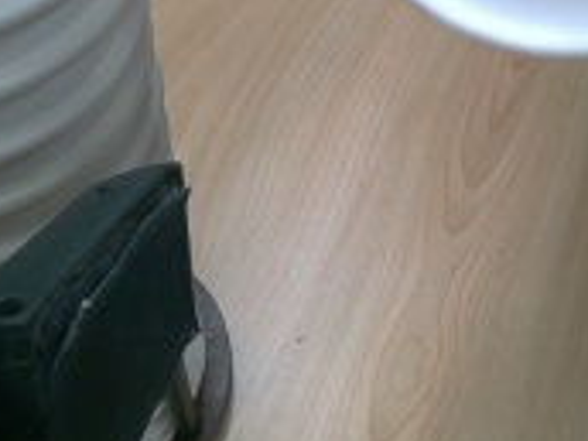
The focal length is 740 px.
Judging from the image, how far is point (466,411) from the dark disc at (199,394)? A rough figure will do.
10 centimetres
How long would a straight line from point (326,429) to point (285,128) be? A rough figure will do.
14 centimetres
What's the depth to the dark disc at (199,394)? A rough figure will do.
27 centimetres
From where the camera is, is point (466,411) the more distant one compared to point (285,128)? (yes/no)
no
